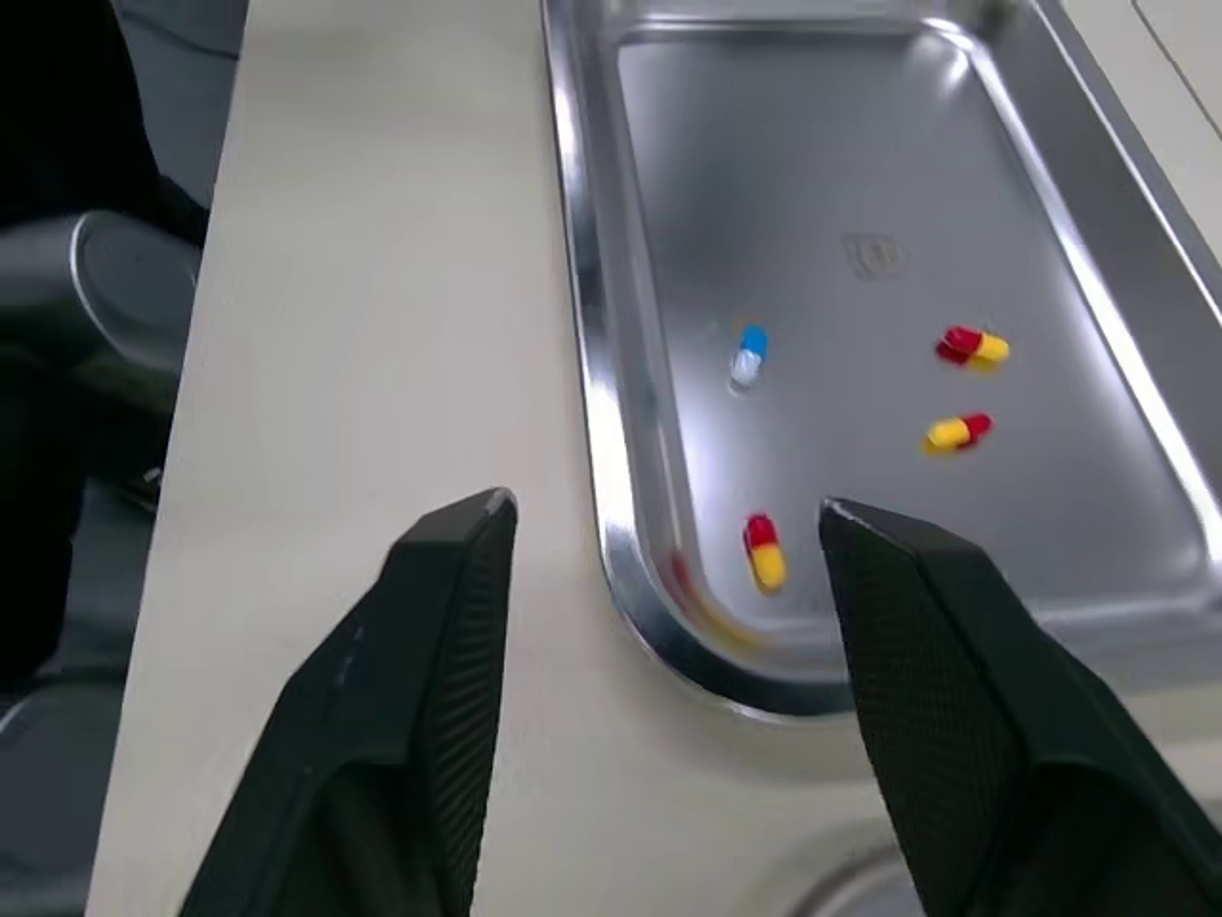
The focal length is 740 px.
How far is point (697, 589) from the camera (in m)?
0.21
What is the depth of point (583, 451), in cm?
22.8
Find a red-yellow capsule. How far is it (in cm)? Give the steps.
Pixel: (764, 551)
Edges: (754, 516), (776, 592)
Span in the image = √((776 − 754)² + (592 − 516)²) = 79 px
True span ≈ 2.3 cm
Depth = focal length × true span ÷ span in the image = 740 × 2.3 ÷ 79 = 21.5 cm
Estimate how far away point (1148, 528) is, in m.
0.23
